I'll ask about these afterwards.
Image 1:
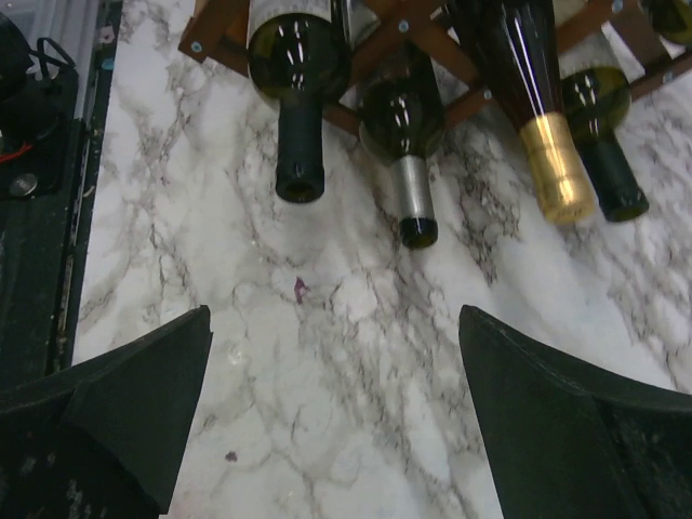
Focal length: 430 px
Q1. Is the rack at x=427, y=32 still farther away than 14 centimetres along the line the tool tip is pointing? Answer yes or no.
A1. Yes

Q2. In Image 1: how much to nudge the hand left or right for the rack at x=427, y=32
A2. Right by 6.6 centimetres

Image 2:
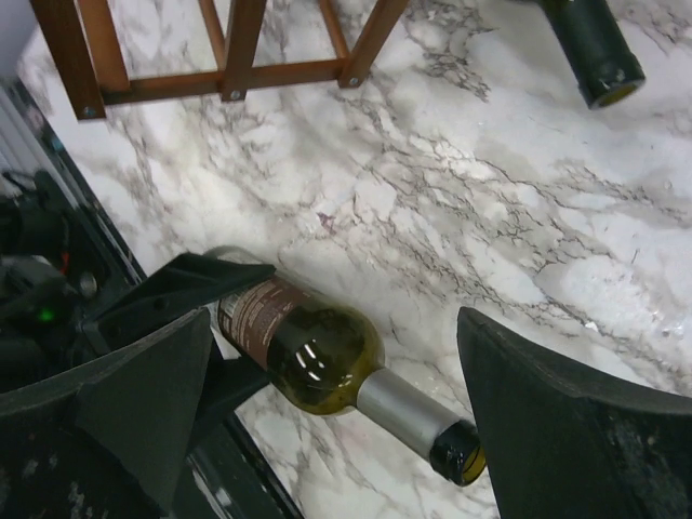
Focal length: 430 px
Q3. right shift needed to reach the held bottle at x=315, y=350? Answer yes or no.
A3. No

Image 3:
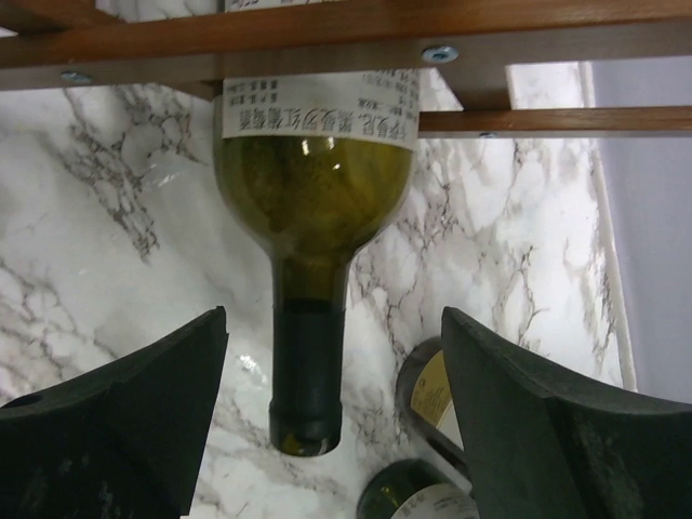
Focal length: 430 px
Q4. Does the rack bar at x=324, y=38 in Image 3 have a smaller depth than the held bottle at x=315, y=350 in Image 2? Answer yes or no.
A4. Yes

